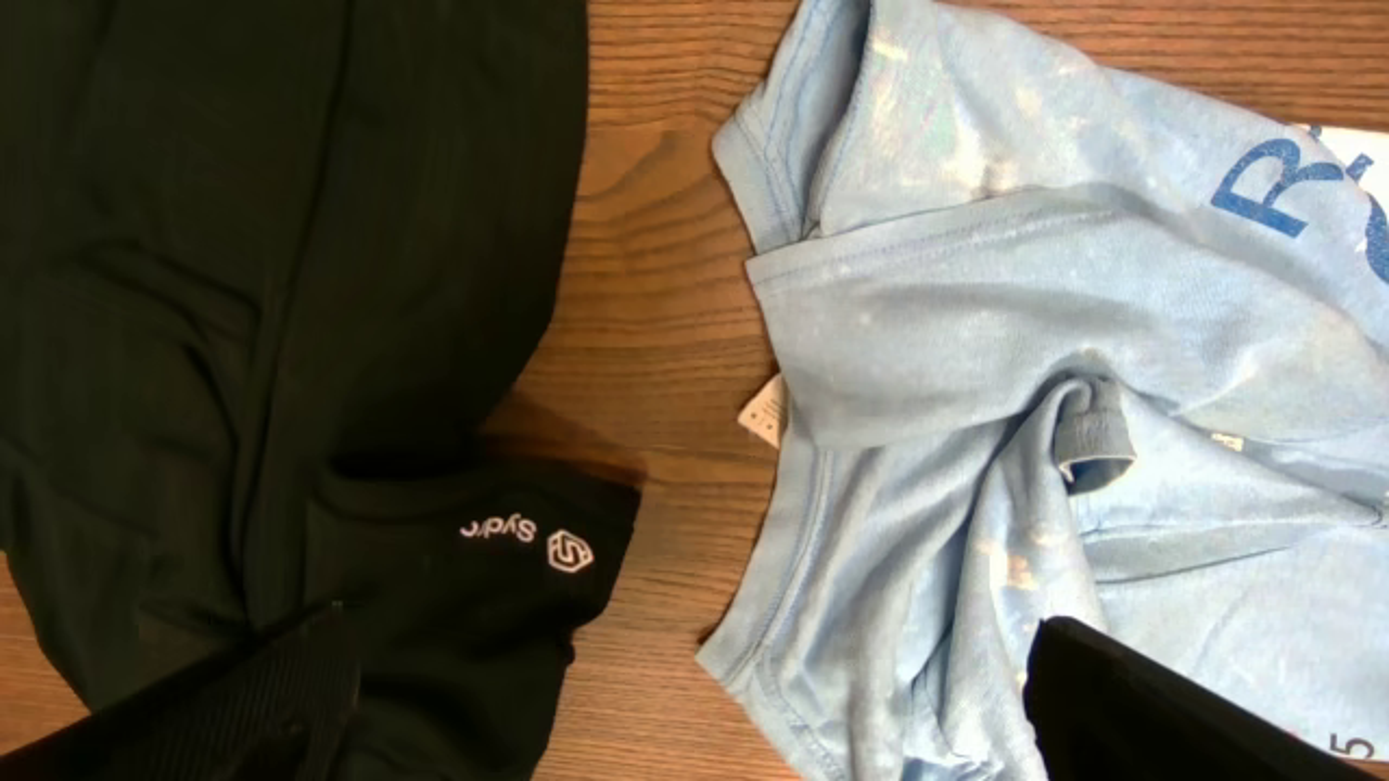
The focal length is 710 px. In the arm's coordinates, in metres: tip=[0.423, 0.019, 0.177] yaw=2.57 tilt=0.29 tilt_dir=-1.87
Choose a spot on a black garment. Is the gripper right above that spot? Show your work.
Black garment: at (291, 161)
Going straight down, the gripper lands at: (733, 396)
Offset right in the picture ≈ -0.166 m
Offset up in the picture ≈ 0.087 m
Picture right, in the arm's axes = (cos(yaw), sin(yaw)) = (cos(2.57), sin(2.57)) = (-0.841, 0.541)
Picture up, in the arm's axes = (-sin(yaw), cos(yaw)) = (-0.541, -0.841)
Move = offset right × picture right + offset up × picture up = -0.166 × (-0.841, 0.541) + 0.087 × (-0.541, -0.841) = (0.093, -0.163) m
Target = tip + move = (0.423, 0.019) + (0.093, -0.163) = (0.516, -0.144) m
Length of the move = √(0.093² + (-0.163)²) = 0.188 m
Lined up (within 0.02 m)? 0.188 ≥ 0.02, so no
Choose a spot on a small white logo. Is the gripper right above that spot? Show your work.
Small white logo: at (571, 554)
Going straight down, the gripper lands at: (733, 396)
Offset right in the picture ≈ -0.063 m
Offset up in the picture ≈ -0.063 m
Picture right, in the arm's axes = (cos(yaw), sin(yaw)) = (cos(2.57), sin(2.57)) = (-0.841, 0.541)
Picture up, in the arm's axes = (-sin(yaw), cos(yaw)) = (-0.541, -0.841)
Move = offset right × picture right + offset up × picture up = -0.063 × (-0.841, 0.541) + (-0.063) × (-0.541, -0.841) = (0.087, 0.019) m
Target = tip + move = (0.423, 0.019) + (0.087, 0.019) = (0.510, 0.038) m
Length of the move = √(0.087² + 0.019²) = 0.089 m
Lined up (within 0.02 m)? 0.089 ≥ 0.02, so no
